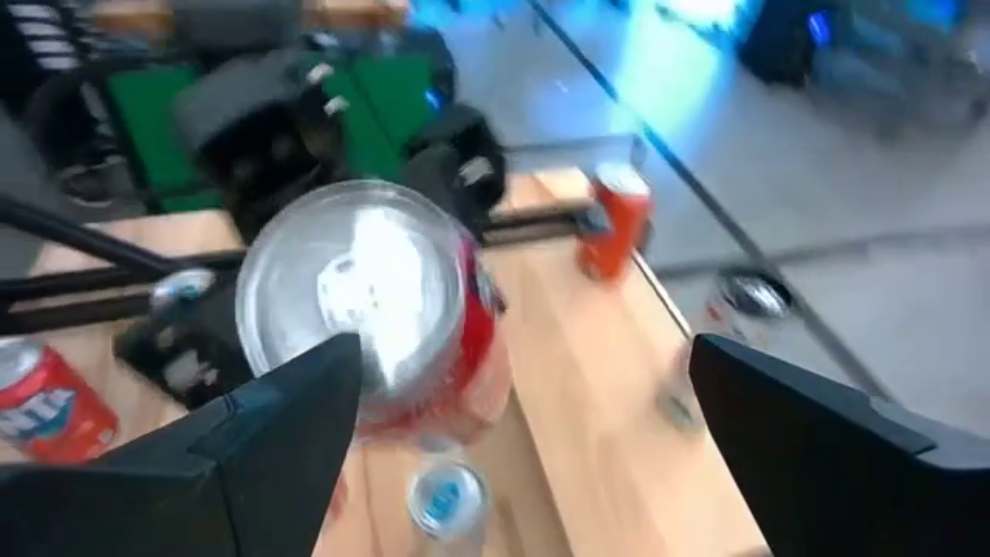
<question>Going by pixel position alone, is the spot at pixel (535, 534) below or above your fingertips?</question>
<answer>below</answer>
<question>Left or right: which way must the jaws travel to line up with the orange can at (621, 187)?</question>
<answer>right</answer>
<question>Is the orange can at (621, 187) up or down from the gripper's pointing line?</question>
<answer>down</answer>
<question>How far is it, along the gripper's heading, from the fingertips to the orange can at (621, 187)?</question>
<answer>approximately 41.0 cm</answer>
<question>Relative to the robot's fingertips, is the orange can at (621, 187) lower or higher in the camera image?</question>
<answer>higher</answer>
